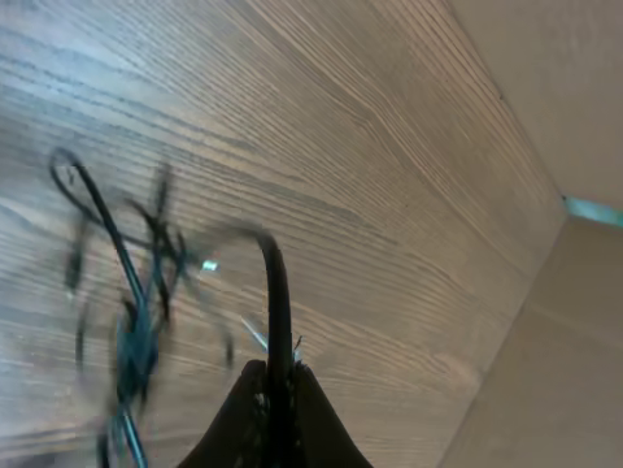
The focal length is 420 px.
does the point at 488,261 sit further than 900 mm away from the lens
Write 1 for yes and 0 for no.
0
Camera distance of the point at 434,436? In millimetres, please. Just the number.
835
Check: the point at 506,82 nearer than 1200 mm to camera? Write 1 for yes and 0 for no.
1
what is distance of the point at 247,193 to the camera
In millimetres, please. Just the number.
385
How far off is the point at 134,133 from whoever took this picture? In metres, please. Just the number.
0.305
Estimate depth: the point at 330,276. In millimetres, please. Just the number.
494
